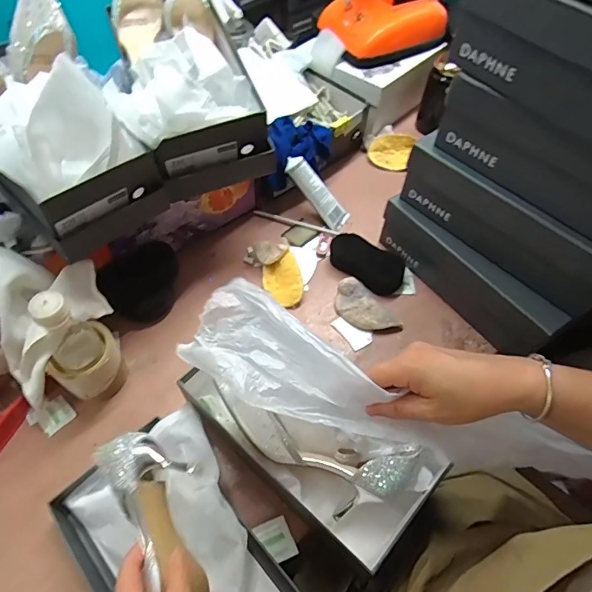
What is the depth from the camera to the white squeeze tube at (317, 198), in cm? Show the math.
Edges: (288, 158), (343, 226)
Physical size parallel to the image plane ≈ 15.3 cm
Apparent size = √((343 − 288)² + (226 − 158)²) = 87 px
Focal length ≈ 430 px
Distance from the camera = focal length × physical size ÷ apparent size = 430 × 15.3 ÷ 87 = 75.6 cm
